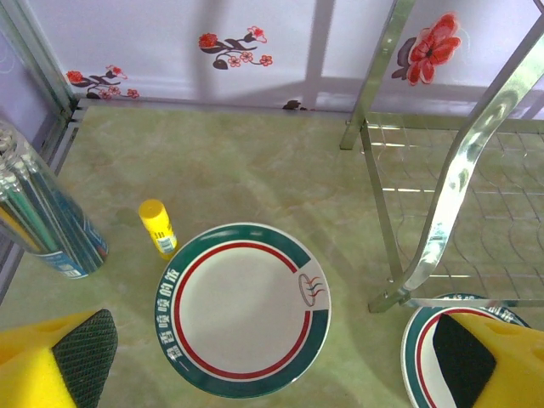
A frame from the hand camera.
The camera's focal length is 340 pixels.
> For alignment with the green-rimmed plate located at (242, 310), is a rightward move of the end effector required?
No.
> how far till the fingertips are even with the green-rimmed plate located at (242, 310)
The green-rimmed plate located at (242, 310): 0.212 meters.
